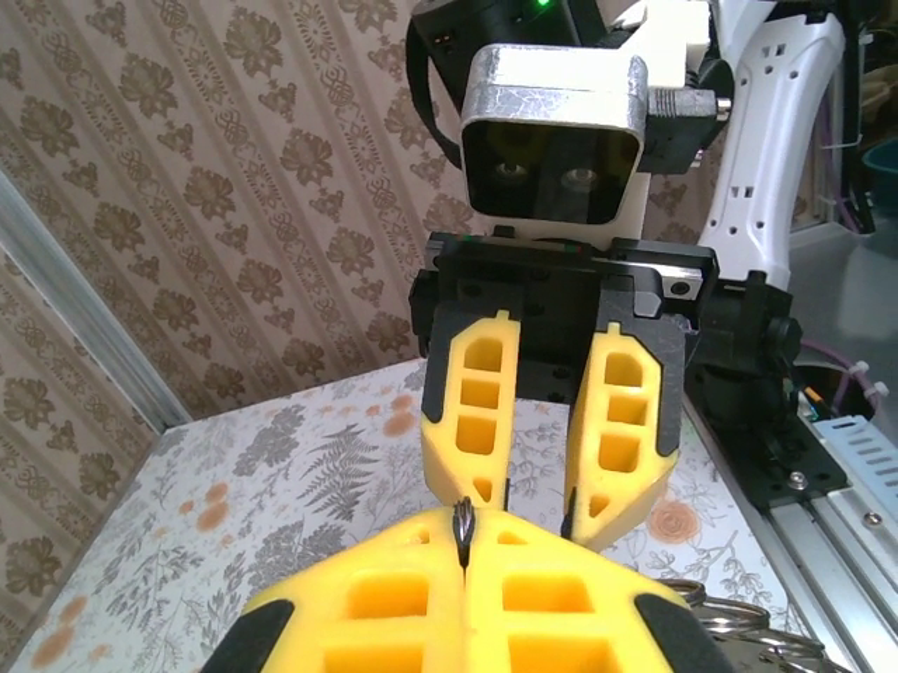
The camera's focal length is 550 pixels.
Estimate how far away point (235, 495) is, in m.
0.648
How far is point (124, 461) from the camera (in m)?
0.796
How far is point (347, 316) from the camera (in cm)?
80.0
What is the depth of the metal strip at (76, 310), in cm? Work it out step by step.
Real size ≈ 5.8 cm
Edges: (63, 321), (97, 295)
Size in the image = √((97 - 63)² + (321 - 295)²) = 43 px
Distance from the camera = focal length · real size / size in the image = 550 · 5.8 / 43 = 74.2 cm
